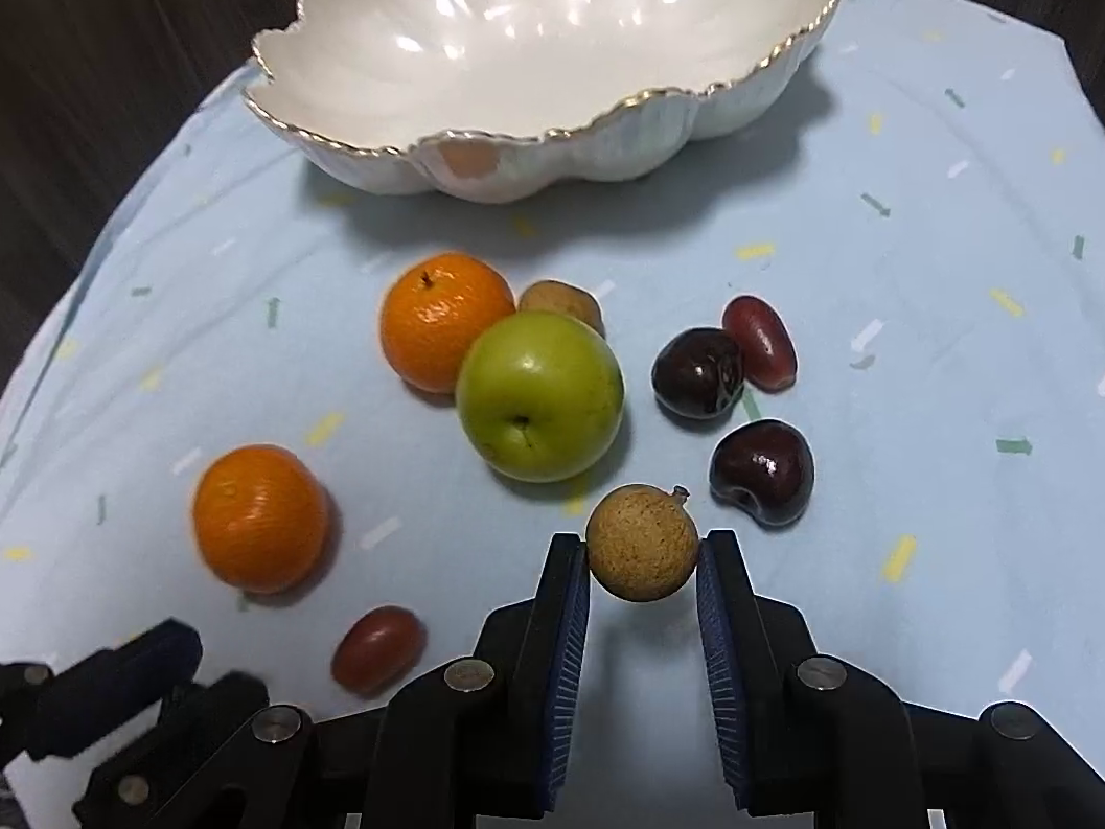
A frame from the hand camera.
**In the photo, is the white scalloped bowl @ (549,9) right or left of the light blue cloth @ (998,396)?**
left

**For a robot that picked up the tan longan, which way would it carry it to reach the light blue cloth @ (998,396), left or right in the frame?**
right

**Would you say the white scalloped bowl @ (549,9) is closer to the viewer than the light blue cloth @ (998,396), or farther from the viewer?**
farther

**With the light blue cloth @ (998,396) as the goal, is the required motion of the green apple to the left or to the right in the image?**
right

